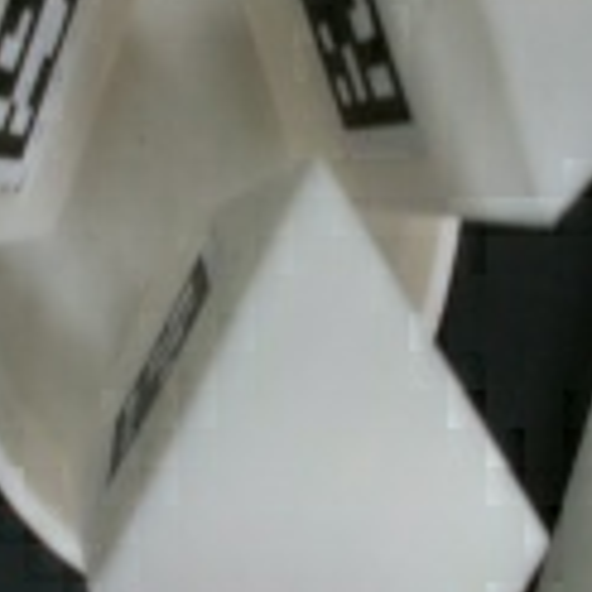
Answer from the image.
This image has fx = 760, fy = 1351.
Based on this photo, what's the distance between the spot at (517, 117) and the spot at (478, 469)? I need it in mm.

20mm.

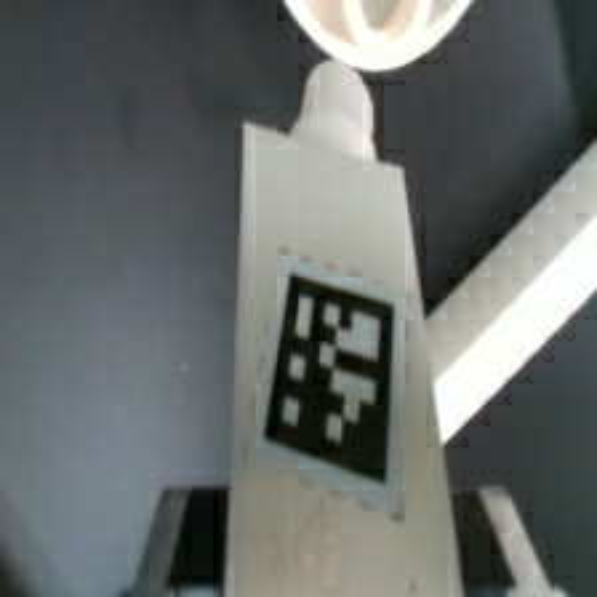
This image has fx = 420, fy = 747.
Based on this photo, what's the distance between the spot at (46, 321) and the spot at (129, 398)?
A. 19mm
B. 43mm
C. 28mm

B

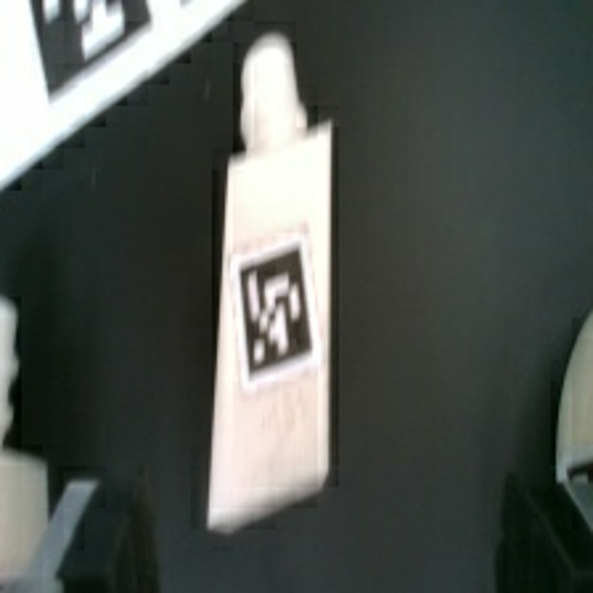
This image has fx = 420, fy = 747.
Based on this photo, what's the distance between the spot at (316, 496) and the spot at (260, 416)?
A. 23mm
B. 138mm
C. 76mm
D. 42mm

D

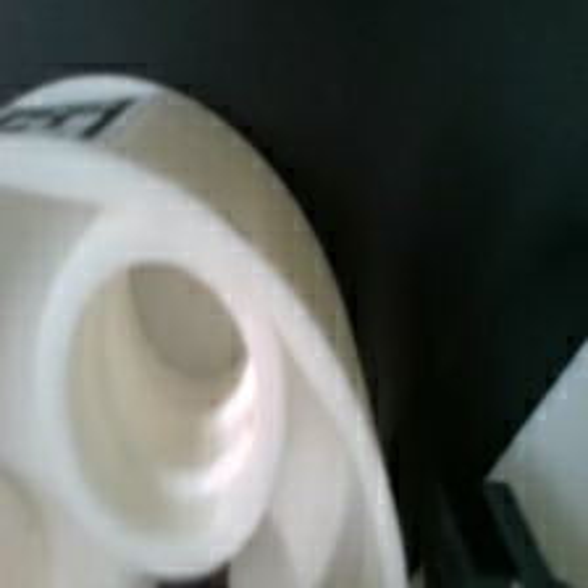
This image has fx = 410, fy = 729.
Based on this photo, what's the distance between the spot at (27, 38) and the spot at (22, 90)? I need it in mm.

5mm.

